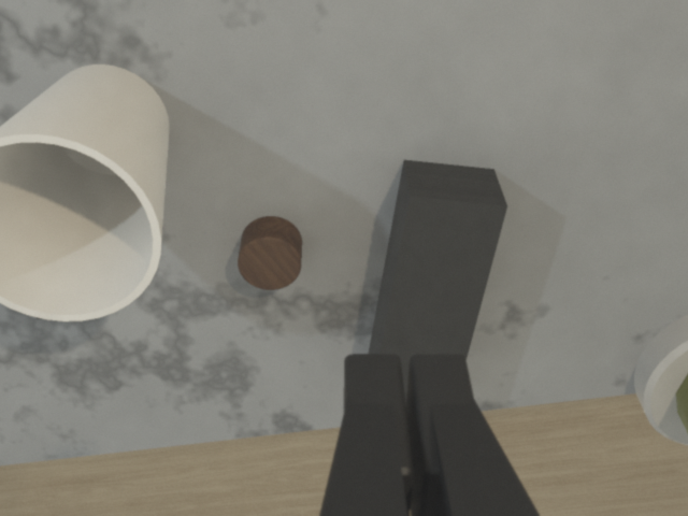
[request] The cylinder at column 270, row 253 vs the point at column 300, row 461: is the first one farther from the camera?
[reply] no
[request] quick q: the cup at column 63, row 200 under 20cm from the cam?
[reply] no
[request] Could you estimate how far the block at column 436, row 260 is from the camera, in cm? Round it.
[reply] 39cm
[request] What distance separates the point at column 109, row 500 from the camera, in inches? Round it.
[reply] 75in
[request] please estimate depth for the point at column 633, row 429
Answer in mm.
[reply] 1799mm
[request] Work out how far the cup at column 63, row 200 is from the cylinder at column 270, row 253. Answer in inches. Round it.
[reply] 4in
